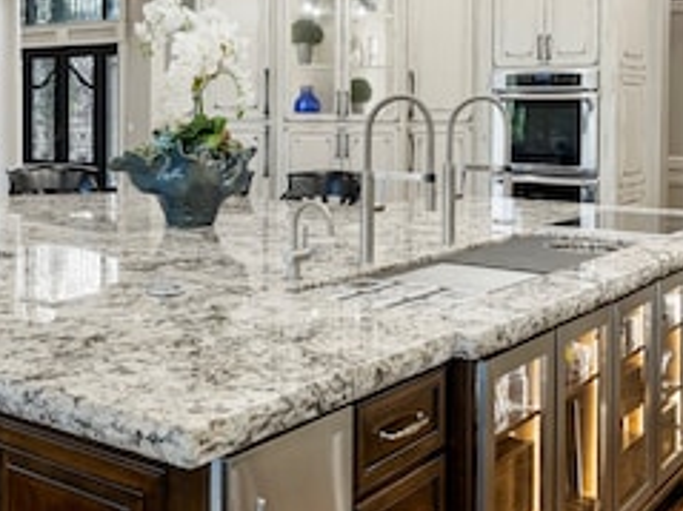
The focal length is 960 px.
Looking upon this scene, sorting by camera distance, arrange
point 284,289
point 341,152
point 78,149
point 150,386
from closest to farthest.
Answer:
point 150,386 < point 284,289 < point 341,152 < point 78,149

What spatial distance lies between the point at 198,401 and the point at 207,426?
0.10 m

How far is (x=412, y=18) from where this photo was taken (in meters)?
6.13

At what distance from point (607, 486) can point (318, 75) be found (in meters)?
3.95

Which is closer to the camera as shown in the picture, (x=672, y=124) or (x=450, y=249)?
(x=450, y=249)

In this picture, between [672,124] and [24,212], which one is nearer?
[24,212]

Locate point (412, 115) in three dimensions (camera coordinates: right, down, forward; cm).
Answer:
(46, -92, 620)

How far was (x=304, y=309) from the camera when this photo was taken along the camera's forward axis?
206cm

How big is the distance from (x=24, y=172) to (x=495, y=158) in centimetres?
290

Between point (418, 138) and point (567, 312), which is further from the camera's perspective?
point (418, 138)

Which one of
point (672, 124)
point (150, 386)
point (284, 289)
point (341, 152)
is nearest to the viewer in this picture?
point (150, 386)

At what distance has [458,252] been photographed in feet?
9.63

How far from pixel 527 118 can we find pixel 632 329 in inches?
139

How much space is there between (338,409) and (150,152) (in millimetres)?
1786

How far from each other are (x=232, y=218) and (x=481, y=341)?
6.22 ft

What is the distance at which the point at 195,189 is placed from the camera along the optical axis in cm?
318

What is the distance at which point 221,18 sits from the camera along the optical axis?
9.79 ft

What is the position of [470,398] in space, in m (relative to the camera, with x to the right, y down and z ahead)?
(0.25, 0.27, 1.98)

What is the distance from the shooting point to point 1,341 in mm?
1707

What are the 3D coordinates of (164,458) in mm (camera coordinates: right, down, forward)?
(-244, 271, 1333)

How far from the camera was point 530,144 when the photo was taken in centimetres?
619

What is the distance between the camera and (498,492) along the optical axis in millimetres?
2170

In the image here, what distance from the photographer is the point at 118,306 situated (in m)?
2.04
